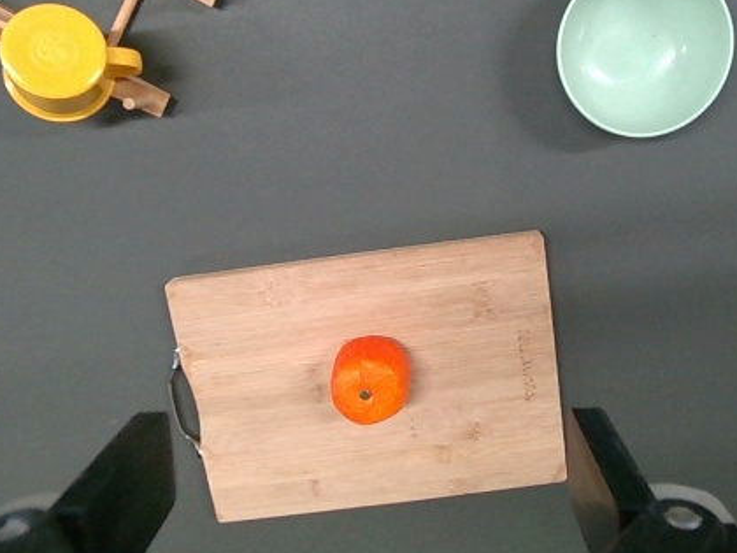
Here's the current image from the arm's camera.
the orange - width (inches): 2.6
camera-to-orange distance (inches): 21.6
